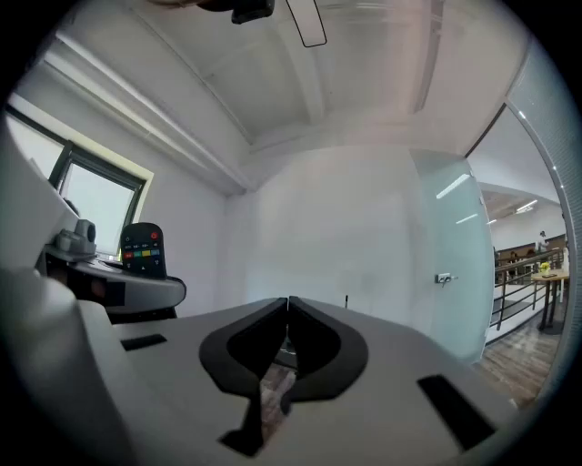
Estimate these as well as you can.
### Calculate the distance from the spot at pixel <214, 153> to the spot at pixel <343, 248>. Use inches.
roughly 60.3 inches

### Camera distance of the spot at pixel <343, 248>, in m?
roughly 1.227 metres

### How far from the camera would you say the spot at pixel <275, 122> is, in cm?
roughly 207.1 centimetres

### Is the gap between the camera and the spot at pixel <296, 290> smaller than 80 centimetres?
no

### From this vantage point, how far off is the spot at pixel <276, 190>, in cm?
roughly 162.0 centimetres

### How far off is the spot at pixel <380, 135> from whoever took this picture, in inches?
roughly 58.8 inches

